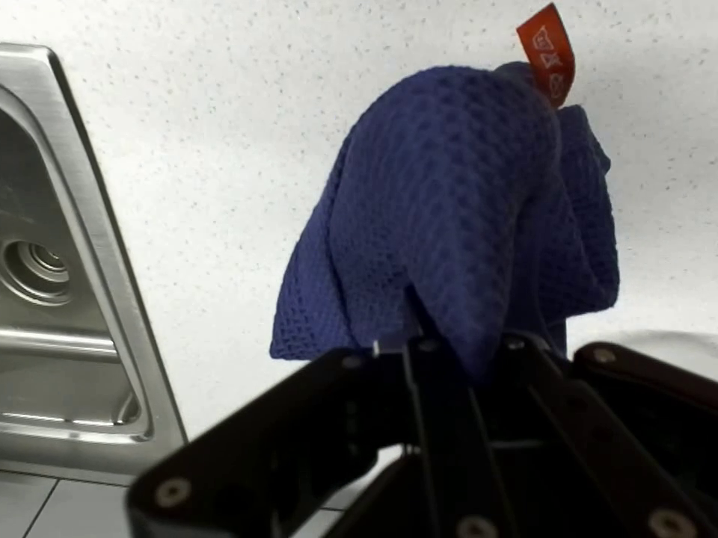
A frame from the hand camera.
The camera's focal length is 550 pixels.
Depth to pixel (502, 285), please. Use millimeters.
Its depth is about 123 millimeters.

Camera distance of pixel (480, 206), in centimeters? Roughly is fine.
Looks like 12 centimeters.

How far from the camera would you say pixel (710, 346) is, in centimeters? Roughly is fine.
About 46 centimeters.

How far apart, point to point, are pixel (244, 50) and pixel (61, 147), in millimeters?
Approximately 170 millimeters.

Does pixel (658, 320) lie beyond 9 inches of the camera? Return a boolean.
true

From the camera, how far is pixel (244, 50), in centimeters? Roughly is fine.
It's about 35 centimeters away.

